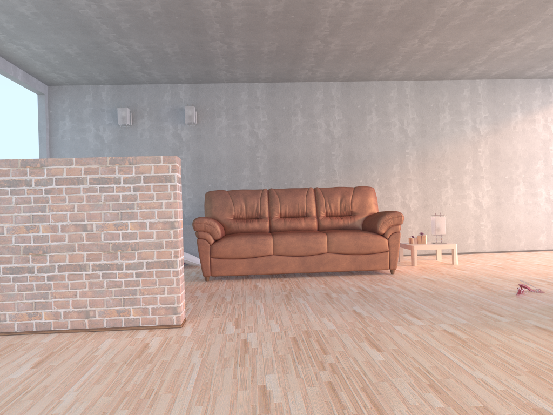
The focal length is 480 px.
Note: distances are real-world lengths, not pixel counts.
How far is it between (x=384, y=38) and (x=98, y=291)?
12.5 ft

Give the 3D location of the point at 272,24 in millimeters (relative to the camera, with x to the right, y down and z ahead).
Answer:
(-38, -1741, 4549)

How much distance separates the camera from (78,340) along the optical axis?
2.70 m

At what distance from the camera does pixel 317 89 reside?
6.68 m

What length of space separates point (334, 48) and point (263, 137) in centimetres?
174

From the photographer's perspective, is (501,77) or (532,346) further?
(501,77)

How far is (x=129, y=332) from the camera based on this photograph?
2856 mm

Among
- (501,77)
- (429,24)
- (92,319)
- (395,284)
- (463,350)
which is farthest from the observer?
(501,77)

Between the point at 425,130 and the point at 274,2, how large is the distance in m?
3.49

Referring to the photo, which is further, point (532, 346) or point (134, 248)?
point (134, 248)

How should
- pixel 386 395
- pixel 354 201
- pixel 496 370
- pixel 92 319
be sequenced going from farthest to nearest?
pixel 354 201, pixel 92 319, pixel 496 370, pixel 386 395

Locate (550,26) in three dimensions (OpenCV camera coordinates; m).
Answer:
(2.76, -1.82, 4.83)

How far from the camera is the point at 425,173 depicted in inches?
266

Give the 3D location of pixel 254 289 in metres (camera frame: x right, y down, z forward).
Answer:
(-0.20, 0.73, 4.29)

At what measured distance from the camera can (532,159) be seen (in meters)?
6.86

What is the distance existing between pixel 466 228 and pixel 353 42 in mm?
3234

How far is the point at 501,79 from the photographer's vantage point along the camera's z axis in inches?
269

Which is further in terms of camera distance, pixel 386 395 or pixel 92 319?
pixel 92 319

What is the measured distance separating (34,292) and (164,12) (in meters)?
2.63

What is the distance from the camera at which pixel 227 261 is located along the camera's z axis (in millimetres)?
4857

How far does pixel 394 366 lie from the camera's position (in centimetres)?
211

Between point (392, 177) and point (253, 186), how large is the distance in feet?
6.46

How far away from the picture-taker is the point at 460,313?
3.11 meters
